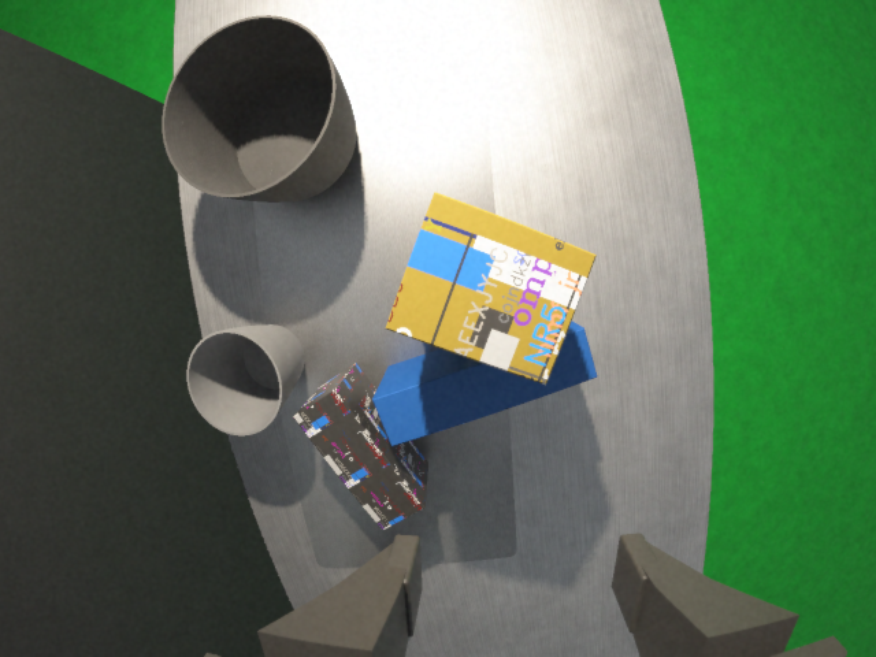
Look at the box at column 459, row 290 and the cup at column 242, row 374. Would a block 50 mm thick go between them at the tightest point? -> Yes.
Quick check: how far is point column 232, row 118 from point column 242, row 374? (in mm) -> 238 mm.
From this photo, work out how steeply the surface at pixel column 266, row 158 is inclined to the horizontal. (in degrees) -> 0 degrees.
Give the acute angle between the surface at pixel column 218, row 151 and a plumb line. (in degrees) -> 5 degrees.
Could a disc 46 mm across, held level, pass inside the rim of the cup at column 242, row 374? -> Yes.
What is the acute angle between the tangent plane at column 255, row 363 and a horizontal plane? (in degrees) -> 0 degrees.
